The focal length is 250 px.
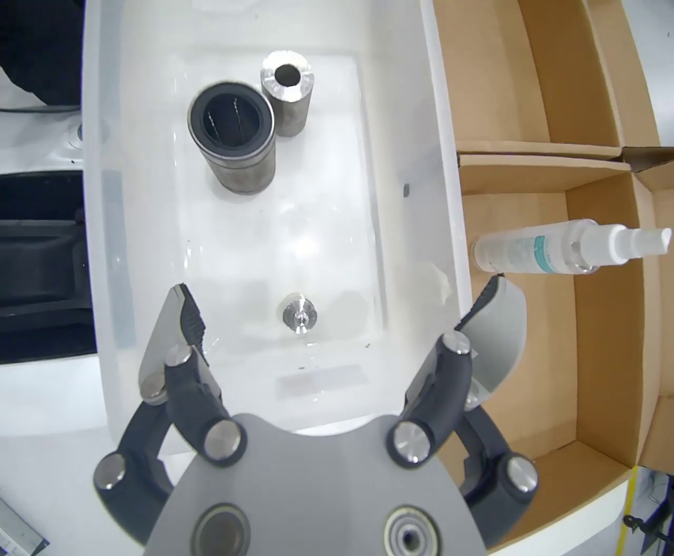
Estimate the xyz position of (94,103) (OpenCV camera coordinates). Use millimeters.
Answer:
(-113, -79, 113)

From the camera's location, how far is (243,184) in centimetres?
19.0

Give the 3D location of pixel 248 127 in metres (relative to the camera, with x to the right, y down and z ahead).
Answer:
(-0.056, -0.097, 0.173)

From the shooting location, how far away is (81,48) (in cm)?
33.0

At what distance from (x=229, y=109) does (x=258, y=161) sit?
0.128 ft

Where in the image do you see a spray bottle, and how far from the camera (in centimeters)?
[531, 251], 19.0 centimeters

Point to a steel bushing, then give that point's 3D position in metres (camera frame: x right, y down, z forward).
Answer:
(288,95), at (-0.029, -0.122, 0.174)

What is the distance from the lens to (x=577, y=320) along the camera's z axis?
0.919 feet

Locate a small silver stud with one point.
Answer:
(297, 315)

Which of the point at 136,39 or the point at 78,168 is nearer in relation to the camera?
the point at 136,39

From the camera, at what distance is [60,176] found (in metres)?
0.397

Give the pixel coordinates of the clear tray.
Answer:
(435,132)

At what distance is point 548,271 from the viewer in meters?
0.186

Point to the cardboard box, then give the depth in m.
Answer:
[594, 369], 0.265 m

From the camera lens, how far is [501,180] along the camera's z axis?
223 mm

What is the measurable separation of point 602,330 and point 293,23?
1.428 ft

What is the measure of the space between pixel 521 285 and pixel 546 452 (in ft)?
0.678

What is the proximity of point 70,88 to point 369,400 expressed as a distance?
2.047ft

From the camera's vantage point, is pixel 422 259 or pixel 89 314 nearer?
pixel 422 259

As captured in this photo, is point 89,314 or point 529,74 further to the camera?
point 89,314

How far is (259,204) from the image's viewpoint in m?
0.220

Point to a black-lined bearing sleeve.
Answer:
(234, 142)

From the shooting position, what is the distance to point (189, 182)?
0.685 ft
